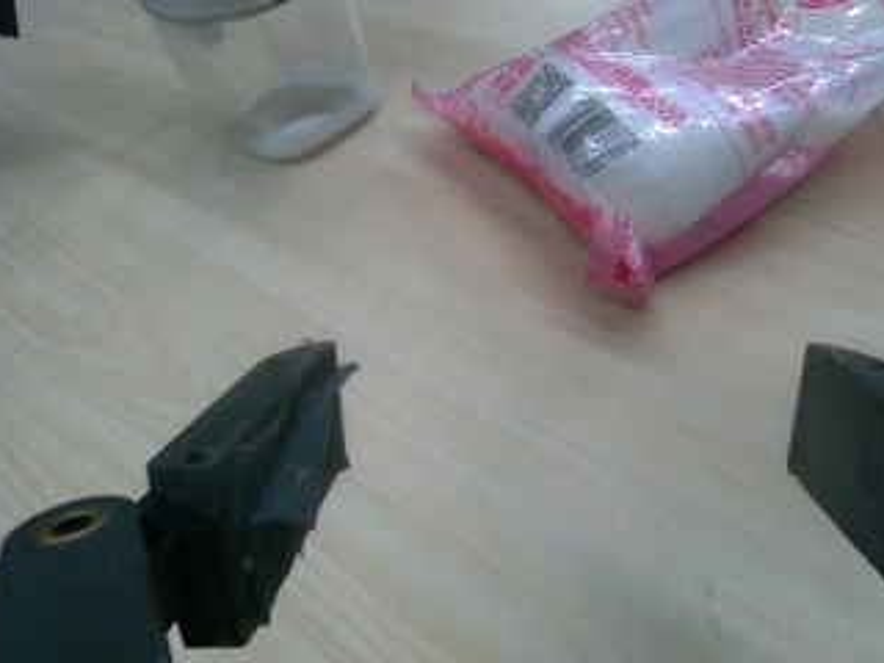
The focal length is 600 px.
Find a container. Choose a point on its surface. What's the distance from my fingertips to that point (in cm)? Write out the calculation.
Where the fingertips would meet: at (557, 366), depth ~ 11.2 cm
Container: at (269, 56), depth ~ 25.1 cm
Forward = object depth - fingertip depth = 25.1 - 11.2 = 13.9 cm
Right of the fingertips ~ -11.0 cm
Down from the fingertips ~ -12.2 cm
Straight-line distance = sqrt(forward**2 + right**2 + down**2) = sqrt(13.9**2 + (-11.0)**2 + (-12.2)**2) = 21.5 cm
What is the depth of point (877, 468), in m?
0.079
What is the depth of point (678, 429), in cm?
17.2
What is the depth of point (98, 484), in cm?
18.3
